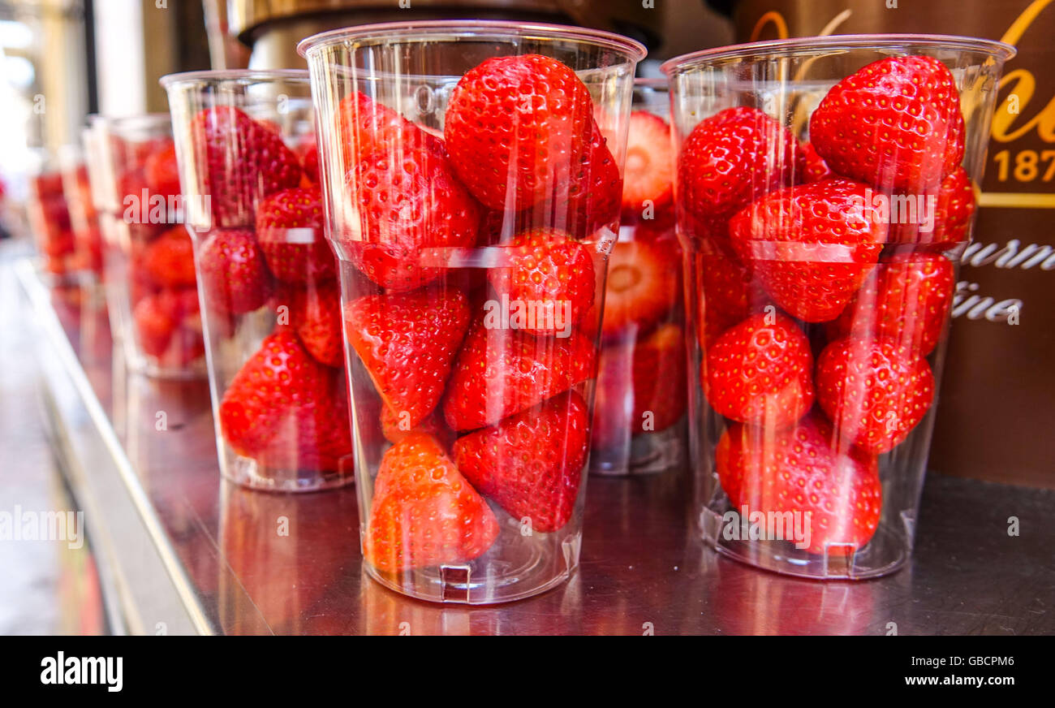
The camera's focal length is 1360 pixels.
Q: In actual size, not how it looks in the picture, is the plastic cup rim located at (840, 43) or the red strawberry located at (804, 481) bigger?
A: When the plastic cup rim located at (840, 43) is compared to the red strawberry located at (804, 481), the one with the greater longest dimension is the plastic cup rim.
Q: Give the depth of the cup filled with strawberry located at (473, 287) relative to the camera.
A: The picture puts the cup filled with strawberry located at (473, 287) at a depth of 33.2 cm.
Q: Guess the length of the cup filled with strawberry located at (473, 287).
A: The real-world length of the cup filled with strawberry located at (473, 287) comes to approximately 14.1 cm.
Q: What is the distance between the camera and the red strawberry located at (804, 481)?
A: The distance from the camera to the red strawberry located at (804, 481) comes out to 35.7 cm.
